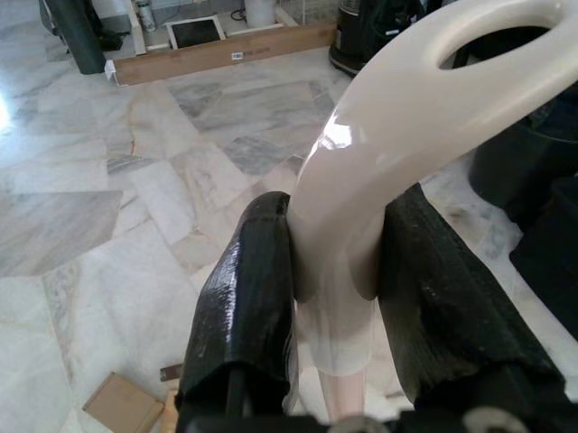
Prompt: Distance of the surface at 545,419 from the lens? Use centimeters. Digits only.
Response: 8.9

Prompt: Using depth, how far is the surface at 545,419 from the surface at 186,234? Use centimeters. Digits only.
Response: 98.7

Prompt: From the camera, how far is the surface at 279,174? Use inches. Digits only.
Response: 45.8

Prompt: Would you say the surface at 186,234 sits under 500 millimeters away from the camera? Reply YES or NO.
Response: NO.

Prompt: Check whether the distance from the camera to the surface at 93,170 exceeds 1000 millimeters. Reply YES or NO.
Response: YES.

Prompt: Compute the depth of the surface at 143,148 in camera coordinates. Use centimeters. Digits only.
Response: 127.4

